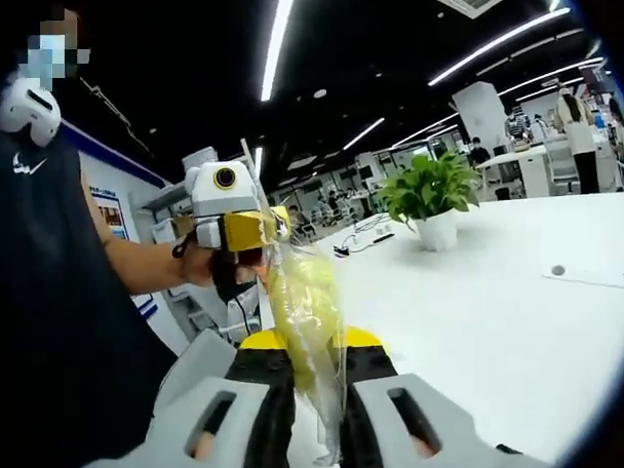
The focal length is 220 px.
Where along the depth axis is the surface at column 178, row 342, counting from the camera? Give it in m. It's about 1.816 m away.
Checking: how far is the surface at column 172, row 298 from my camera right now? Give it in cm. The depth is 201.6 cm.
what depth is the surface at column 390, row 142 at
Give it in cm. Roughly 514.8 cm.
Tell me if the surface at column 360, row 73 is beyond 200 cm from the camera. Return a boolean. true
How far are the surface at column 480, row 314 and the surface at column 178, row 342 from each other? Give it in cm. roughly 256.1 cm
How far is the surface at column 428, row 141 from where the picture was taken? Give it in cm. The surface at column 428, row 141 sits about 468.8 cm away.
